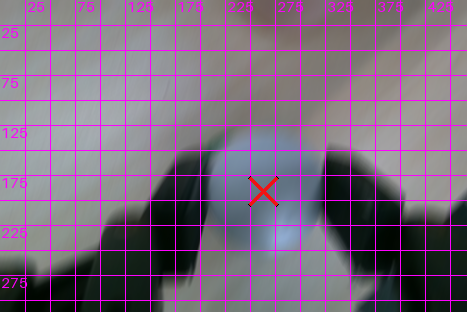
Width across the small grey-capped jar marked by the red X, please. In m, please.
0.037
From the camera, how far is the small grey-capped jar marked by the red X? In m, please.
0.084
